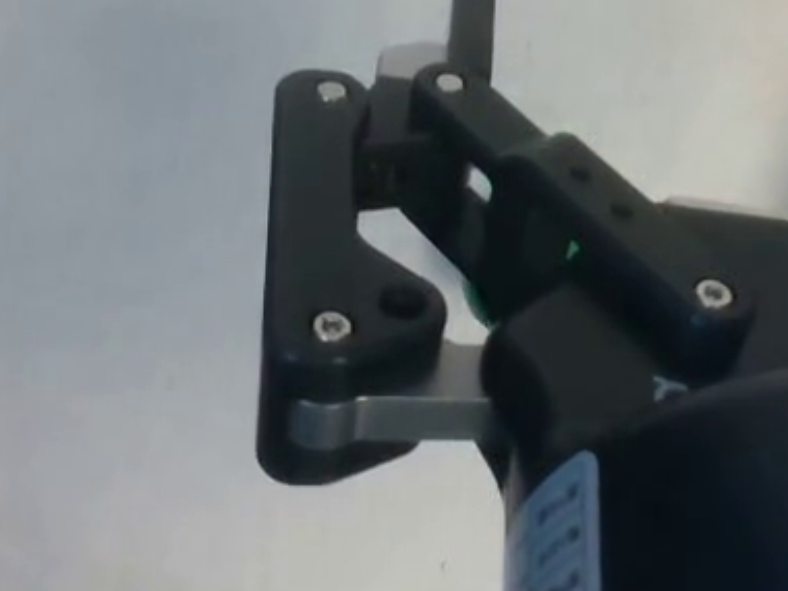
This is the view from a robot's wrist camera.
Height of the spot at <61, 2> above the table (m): 0.000
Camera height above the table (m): 0.330
